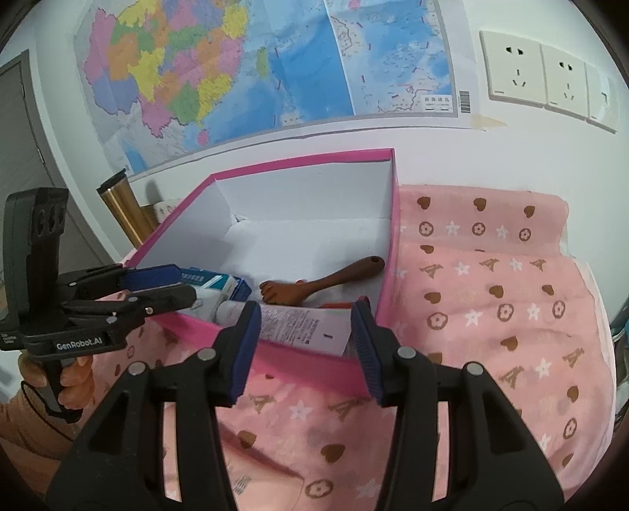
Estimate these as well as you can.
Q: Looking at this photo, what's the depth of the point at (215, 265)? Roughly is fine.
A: Roughly 36 cm.
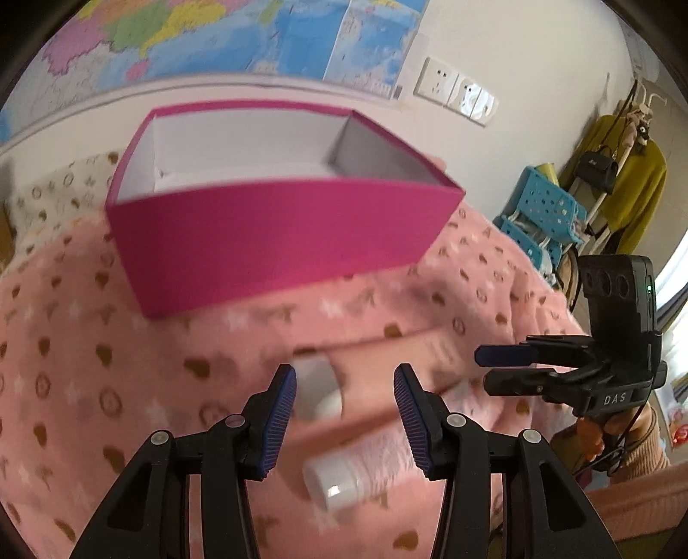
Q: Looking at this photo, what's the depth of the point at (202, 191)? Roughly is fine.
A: Roughly 11 cm.
